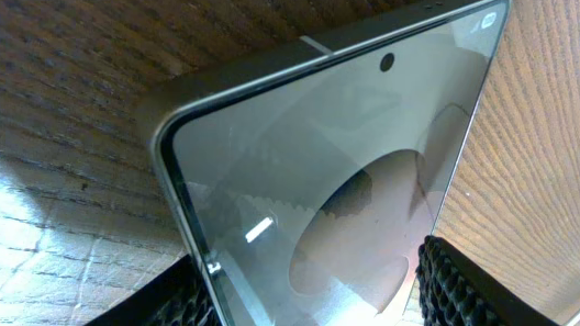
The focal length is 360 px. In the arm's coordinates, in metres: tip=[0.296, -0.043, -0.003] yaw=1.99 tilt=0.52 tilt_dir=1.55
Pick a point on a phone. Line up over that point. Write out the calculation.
Phone: pixel (303, 137)
Spot straight below the gripper: (318, 254)
Error right in the picture: about -0.004 m
Error up in the picture: about 0.041 m
Picture right, in the arm's axes = (cos(yaw), sin(yaw)) = (cos(1.99), sin(1.99)) = (-0.407, 0.913)
Picture up, in the arm's axes = (-sin(yaw), cos(yaw)) = (-0.913, -0.407)
Move = error right * picture right + error up * picture up = -0.004 * (-0.407, 0.913) + 0.041 * (-0.913, -0.407) = (-0.036, -0.020) m
Goal = tip + move = (0.296, -0.043) + (-0.036, -0.020) = (0.260, -0.063) m
Length of the move = sqrt((-0.036)^2 + (-0.020)^2) = 0.041 m
Lined up before moving (within 0.02 m)? 0.041 >= 0.02, so no
